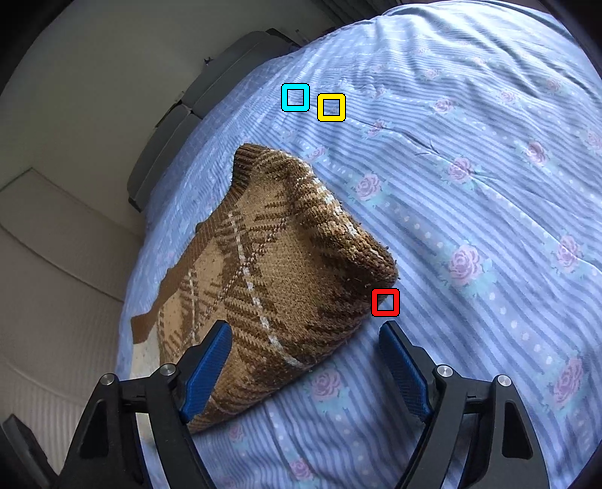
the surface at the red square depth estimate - 4.8 in
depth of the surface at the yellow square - 9.3 in
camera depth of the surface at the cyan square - 13.0 in
